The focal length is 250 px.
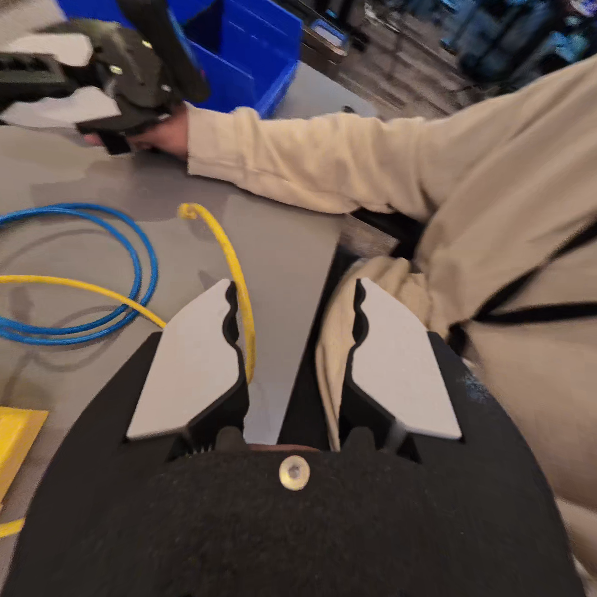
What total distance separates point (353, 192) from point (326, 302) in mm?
179

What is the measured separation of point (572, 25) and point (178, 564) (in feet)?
10.67

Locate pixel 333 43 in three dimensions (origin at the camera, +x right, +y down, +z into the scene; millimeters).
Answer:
(176, -1281, 1258)

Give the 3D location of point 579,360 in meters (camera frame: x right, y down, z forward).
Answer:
(0.250, 0.055, 0.223)

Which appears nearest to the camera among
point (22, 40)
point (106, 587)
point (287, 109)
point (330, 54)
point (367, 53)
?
point (106, 587)

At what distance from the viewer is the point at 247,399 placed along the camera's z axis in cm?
7.6

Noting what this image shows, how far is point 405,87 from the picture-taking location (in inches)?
83.89

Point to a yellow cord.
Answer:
(237,275)

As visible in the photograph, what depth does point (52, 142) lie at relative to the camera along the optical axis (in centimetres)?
31.3

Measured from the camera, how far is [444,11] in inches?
123.71

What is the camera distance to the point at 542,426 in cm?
23.3

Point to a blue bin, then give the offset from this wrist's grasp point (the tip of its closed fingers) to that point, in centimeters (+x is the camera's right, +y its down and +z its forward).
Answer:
[255, 58], offset (-7.9, -44.0, 32.6)

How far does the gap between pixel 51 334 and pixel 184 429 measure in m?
0.27

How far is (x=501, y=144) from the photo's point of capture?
303mm

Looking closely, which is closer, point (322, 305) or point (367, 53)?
point (322, 305)

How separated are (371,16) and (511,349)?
3.50 metres

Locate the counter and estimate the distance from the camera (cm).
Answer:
(284,258), 35.9 cm

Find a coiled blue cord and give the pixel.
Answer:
(137,269)

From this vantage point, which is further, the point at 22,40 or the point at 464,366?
the point at 22,40

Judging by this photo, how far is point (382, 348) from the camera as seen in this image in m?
0.08

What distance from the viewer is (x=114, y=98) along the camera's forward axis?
0.781 feet
